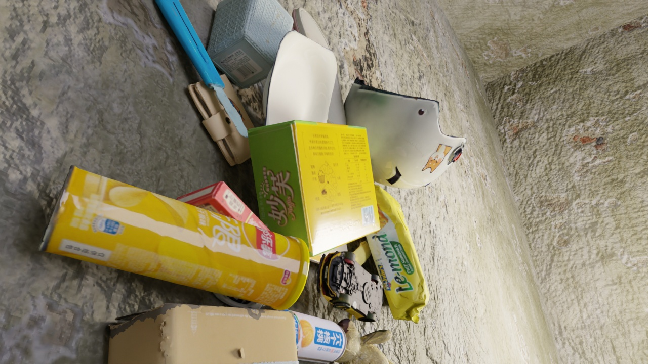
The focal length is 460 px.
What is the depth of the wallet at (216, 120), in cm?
60.6
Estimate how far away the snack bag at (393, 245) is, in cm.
81.4
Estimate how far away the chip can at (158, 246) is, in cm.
40.2
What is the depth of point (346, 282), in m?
0.612
